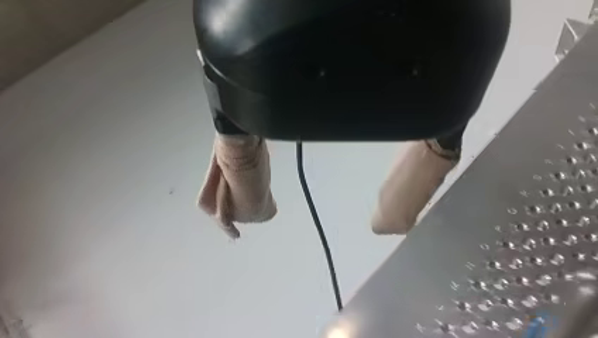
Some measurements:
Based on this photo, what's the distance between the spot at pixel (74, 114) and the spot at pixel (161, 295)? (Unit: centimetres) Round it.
95
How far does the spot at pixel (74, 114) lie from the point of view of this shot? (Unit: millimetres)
1685
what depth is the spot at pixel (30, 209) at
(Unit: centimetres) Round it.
140
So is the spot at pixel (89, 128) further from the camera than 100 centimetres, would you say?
Yes
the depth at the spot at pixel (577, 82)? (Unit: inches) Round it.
16
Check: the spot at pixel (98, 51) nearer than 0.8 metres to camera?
No
